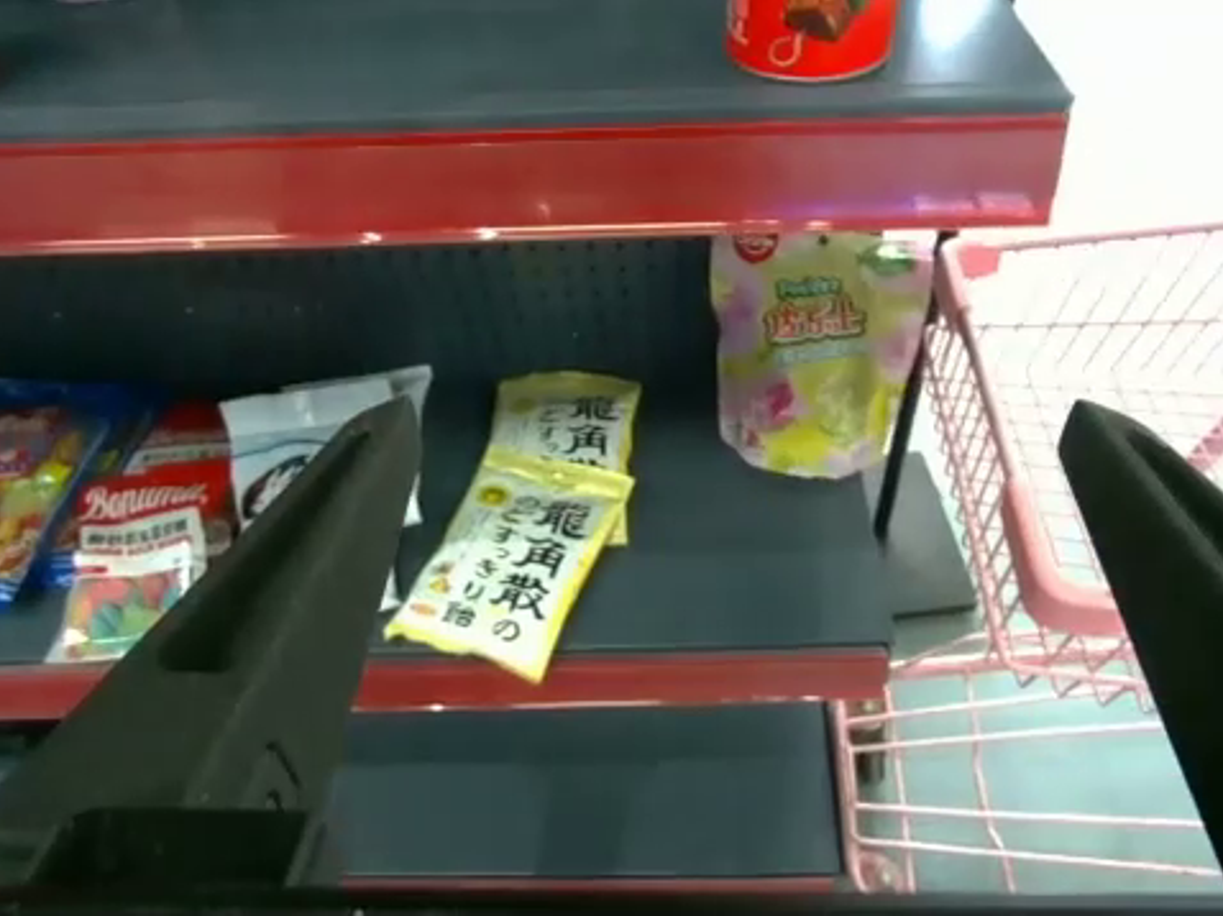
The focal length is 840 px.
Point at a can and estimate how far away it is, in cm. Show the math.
Pixel: (804, 37)
Edges: (727, 38), (891, 38)
Apparent span = 891 - 727 = 164 px
Physical span ≈ 6.1 cm
Depth = focal length * physical span / apparent span = 840 * 6.1 / 164 = 31.2 cm
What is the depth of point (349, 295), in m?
0.739
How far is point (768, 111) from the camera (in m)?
0.306
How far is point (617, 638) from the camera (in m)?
0.633
